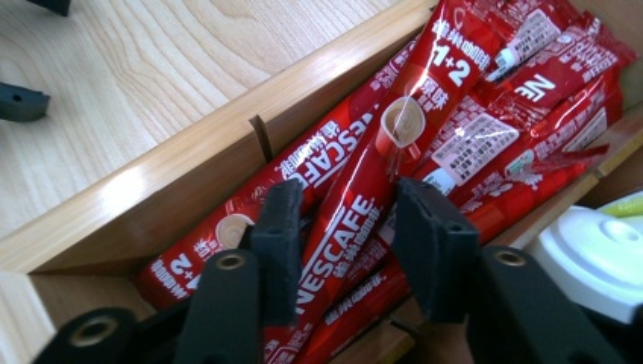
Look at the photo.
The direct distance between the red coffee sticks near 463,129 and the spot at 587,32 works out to 8 centimeters.
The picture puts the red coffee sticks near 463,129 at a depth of 10 centimeters.
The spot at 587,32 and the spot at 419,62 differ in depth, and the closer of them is the spot at 419,62.
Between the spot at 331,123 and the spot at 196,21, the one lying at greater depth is the spot at 196,21.
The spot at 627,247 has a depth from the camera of 9 centimeters.
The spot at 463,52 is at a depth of 10 centimeters.
